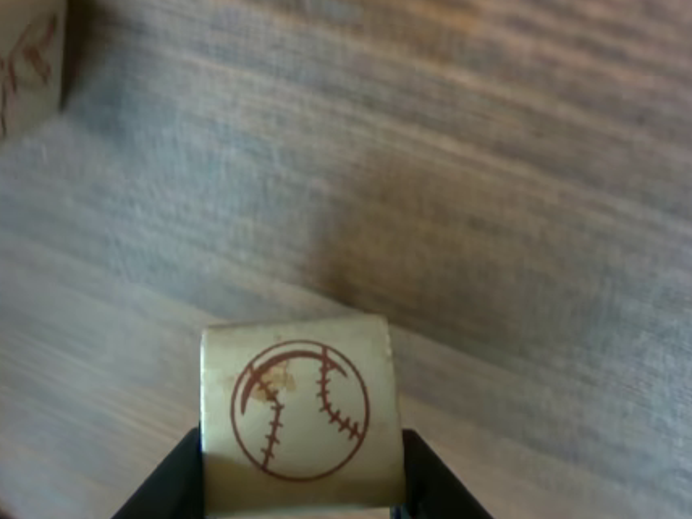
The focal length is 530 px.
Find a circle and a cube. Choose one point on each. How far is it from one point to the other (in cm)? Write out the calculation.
Circle: pixel (296, 351), depth: about 8.5 cm
Cube: pixel (299, 395), depth: about 8.3 cm
Difference in the image plane: about 0.7 cm
Depth difference = 8.5 - 8.3 = 0.2 cm
Distance = sqrt(difference in the image plane^2 + depth difference^2) = sqrt(0.7^2 + 0.2^2) = 0.7 cm
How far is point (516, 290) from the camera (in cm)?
9.7
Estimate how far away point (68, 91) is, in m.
0.104
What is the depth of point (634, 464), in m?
0.113
